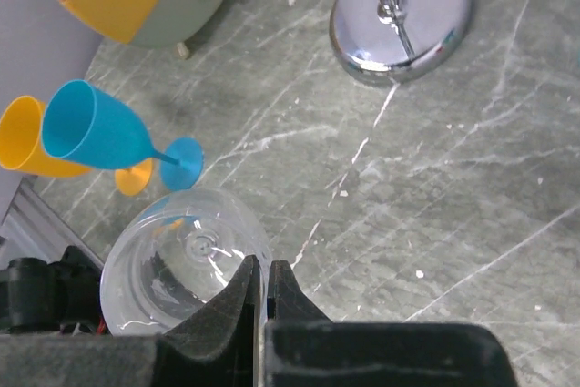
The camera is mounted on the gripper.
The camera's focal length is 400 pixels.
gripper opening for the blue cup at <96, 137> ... 7.4 centimeters
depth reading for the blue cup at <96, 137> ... 37.7 centimeters
